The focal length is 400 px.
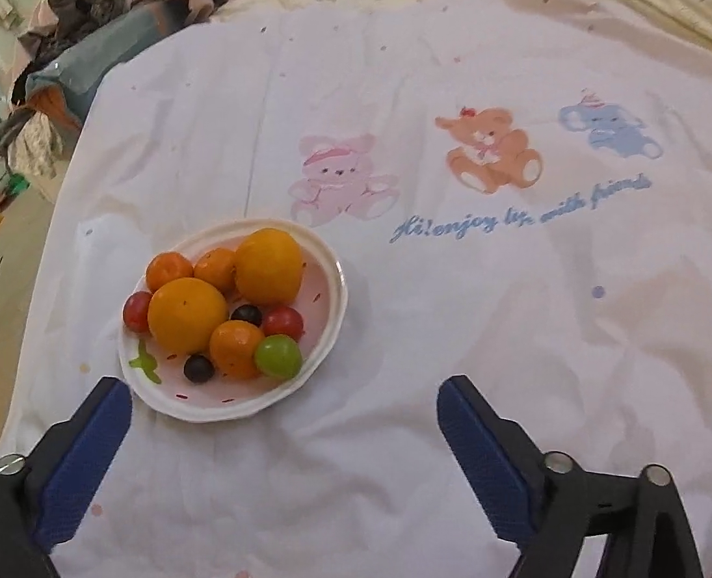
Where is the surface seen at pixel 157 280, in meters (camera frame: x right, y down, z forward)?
(-0.169, -0.006, 0.314)

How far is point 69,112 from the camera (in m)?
0.423

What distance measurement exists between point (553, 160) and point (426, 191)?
0.142 m

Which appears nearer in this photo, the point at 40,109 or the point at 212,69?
the point at 40,109

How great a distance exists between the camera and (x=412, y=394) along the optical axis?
25.7 cm

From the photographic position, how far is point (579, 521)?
0.057m

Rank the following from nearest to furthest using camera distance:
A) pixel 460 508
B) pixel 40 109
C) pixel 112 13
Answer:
1. pixel 460 508
2. pixel 40 109
3. pixel 112 13

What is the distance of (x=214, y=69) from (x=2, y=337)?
1.318 m

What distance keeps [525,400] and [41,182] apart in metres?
1.014

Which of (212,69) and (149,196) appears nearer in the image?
(149,196)

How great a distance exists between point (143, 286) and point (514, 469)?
350mm

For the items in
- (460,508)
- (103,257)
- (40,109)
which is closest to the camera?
(460,508)

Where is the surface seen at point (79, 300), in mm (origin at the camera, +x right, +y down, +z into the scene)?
(-271, 15, 327)

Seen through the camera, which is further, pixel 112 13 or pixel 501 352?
pixel 112 13

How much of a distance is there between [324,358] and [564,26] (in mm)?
707

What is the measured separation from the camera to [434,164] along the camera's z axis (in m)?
0.383

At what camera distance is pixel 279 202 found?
398 millimetres

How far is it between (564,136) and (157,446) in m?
0.484

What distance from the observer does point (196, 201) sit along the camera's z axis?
0.417 m

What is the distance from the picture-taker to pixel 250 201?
404 millimetres

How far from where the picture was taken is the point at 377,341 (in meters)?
0.288

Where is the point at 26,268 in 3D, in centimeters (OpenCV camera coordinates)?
(-139.5, -7.5, 129.3)

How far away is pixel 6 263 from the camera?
4.480 ft
